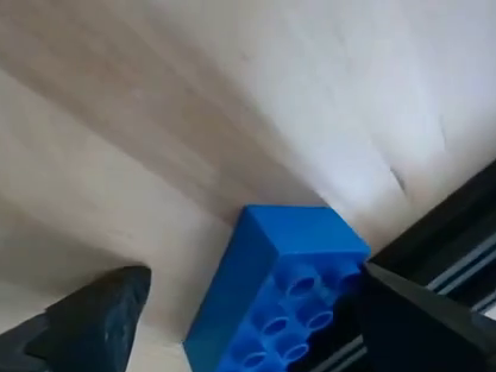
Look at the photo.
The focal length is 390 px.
### Camera's-eye view: which sideways move, left or right, would risk hitting the black frame rail at [485, 226]?
right

### Sweeping a ruler's edge top-to-bottom across the picture, which object does it meet first, the darker blue block at [277, 296] or the black frame rail at [485, 226]?
the black frame rail

### Using screen coordinates where y increases downward, is the dy needed to move a cursor from the darker blue block at [277, 296] to the black frame rail at [485, 226] negative or positive?
negative

### Sweeping your gaze from the left side of the picture, which of the black frame rail at [485, 226] or the darker blue block at [277, 296] would you notice earlier?
the darker blue block

